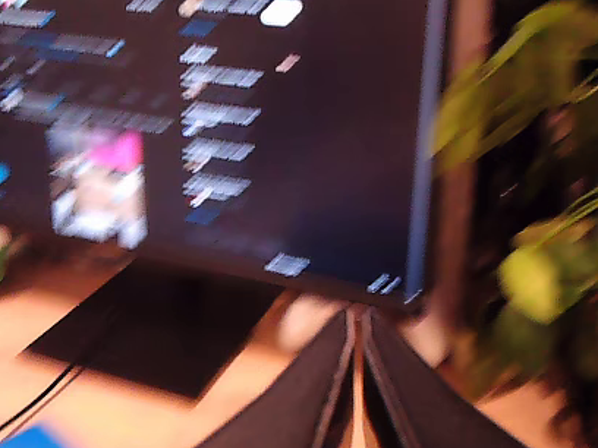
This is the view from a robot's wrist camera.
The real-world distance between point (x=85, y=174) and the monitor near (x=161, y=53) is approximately 136 mm.
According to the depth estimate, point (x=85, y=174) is 575 mm from the camera.
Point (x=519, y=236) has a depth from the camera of 463 mm.
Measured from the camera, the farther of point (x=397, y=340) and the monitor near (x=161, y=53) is the monitor near (x=161, y=53).
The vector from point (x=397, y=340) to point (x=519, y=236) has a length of 375 mm.
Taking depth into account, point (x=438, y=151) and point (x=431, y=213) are 46 mm apart.
